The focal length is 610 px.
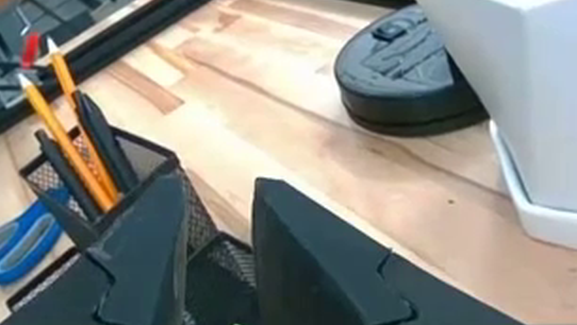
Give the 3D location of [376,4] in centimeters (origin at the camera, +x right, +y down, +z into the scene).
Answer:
(7.7, -14.2, 56.6)

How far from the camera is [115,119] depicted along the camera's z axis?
1.911 feet

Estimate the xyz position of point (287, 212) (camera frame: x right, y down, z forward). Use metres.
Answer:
(-0.001, 0.007, 0.093)

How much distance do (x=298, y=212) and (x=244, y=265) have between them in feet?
0.728

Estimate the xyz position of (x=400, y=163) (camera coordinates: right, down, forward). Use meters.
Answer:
(0.065, -0.001, 0.389)

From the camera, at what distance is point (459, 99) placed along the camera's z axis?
1.263 ft

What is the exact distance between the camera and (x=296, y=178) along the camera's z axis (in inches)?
16.17

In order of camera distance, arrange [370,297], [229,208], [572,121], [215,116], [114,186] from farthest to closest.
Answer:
1. [215,116]
2. [229,208]
3. [114,186]
4. [572,121]
5. [370,297]

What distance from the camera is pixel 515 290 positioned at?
29.6 cm

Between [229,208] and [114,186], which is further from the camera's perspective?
[229,208]

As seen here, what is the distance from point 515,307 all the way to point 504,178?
0.061 metres

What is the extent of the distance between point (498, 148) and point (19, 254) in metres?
0.329

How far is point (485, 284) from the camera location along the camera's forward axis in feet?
0.996

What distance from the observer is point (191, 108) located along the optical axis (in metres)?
0.543

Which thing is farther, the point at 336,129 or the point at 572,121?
the point at 336,129

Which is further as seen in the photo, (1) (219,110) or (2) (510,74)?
(1) (219,110)

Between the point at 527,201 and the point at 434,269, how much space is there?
2.09 inches

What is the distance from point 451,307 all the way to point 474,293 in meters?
0.244

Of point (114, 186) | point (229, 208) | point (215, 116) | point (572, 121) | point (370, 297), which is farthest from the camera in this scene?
point (215, 116)

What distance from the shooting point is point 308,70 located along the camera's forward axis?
1.696 ft

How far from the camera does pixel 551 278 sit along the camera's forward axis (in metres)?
0.295

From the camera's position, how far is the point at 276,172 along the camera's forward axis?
0.425 meters

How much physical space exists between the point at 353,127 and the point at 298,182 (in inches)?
2.29
